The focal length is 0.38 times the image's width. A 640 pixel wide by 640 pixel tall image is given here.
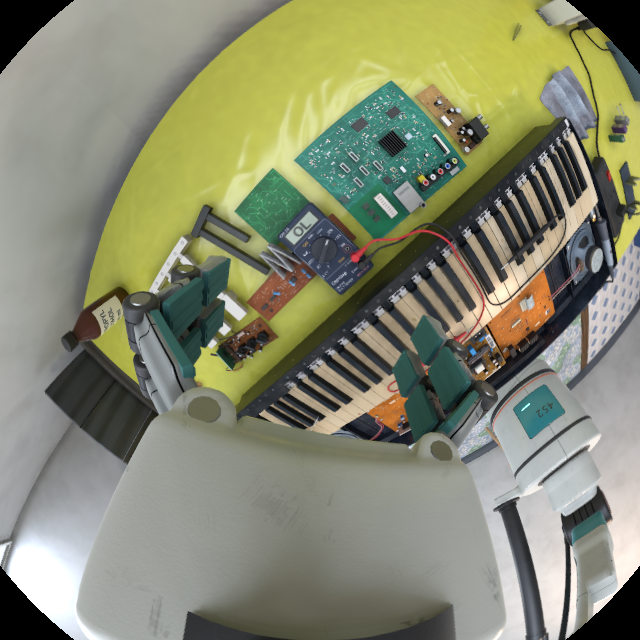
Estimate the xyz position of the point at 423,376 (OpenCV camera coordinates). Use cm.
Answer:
(6.3, 3.5, 13.7)

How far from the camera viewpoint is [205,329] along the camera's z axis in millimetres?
122

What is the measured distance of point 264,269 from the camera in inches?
13.55

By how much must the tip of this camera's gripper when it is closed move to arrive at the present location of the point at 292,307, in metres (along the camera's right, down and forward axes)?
(-0.044, -0.020, 0.240)

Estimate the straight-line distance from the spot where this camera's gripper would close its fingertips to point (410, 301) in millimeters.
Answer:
201

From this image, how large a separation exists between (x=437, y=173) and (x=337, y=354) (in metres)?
0.30

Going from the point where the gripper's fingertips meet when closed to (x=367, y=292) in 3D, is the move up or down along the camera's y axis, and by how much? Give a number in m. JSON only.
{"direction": "up", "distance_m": 0.039}

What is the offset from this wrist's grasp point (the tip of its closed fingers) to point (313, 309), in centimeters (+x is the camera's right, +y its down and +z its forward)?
(-1.1, -1.7, 24.1)

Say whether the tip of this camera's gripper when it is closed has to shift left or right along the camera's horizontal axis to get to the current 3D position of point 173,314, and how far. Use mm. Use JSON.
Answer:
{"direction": "left", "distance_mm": 55}

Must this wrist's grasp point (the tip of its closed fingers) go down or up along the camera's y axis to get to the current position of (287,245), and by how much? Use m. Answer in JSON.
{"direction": "up", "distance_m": 0.099}

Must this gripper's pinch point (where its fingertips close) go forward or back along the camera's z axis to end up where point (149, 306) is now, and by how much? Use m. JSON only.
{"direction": "back", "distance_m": 0.078}

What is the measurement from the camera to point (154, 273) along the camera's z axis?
0.36 metres

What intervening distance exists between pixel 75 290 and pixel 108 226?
23.5cm

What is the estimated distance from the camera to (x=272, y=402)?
16.04 inches

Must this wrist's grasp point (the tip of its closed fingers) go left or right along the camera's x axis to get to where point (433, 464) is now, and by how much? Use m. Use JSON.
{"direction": "right", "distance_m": 0.028}

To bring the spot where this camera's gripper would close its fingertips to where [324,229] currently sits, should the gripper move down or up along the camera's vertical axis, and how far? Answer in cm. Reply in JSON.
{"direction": "up", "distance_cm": 11.7}

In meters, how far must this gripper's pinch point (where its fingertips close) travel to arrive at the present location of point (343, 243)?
0.19

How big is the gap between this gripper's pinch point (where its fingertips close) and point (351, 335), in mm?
196

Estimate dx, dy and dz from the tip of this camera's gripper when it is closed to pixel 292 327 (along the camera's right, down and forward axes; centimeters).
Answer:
(-4.6, 1.3, 25.9)

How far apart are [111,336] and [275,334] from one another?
0.43 metres
